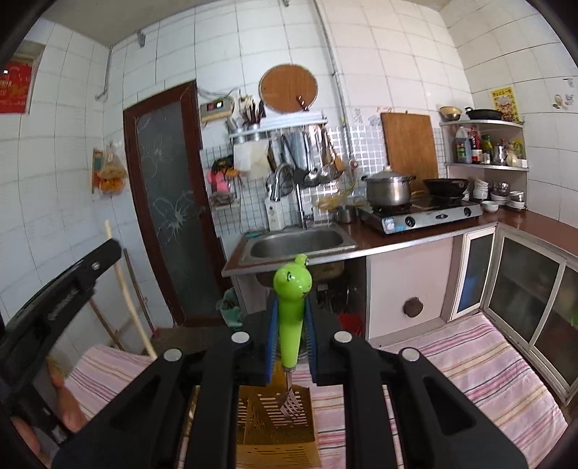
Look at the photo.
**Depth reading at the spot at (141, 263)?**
1.52 m

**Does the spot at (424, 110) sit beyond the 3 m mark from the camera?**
nope

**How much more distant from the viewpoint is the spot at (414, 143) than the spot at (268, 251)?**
0.22 m

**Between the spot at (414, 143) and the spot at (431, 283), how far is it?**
0.96 m

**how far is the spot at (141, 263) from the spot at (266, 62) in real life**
1.78 m

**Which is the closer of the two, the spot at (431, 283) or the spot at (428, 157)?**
the spot at (431, 283)

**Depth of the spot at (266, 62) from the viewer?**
1.14 m

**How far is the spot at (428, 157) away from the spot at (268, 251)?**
1.31 m

